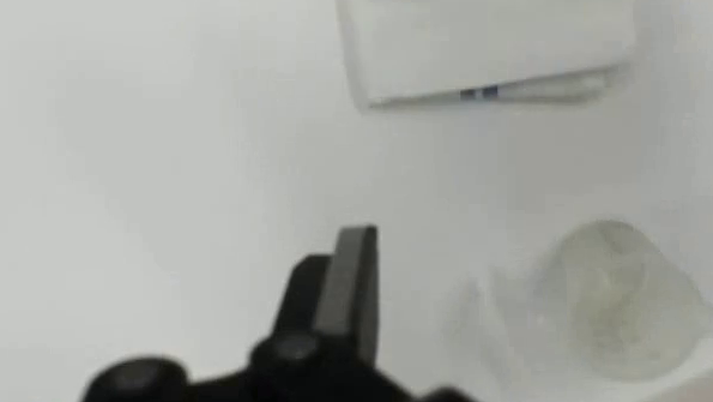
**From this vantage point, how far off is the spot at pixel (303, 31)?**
56.4 centimetres

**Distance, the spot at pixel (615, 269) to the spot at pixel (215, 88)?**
29.8 centimetres

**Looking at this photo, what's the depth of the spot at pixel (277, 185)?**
60.2 centimetres

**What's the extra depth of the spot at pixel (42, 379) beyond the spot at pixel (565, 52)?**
12.8 centimetres

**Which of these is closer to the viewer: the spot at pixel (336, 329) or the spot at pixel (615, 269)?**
the spot at pixel (336, 329)

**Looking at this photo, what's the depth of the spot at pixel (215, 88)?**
58.2 centimetres

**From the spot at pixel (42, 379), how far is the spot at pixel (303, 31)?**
32.4 centimetres

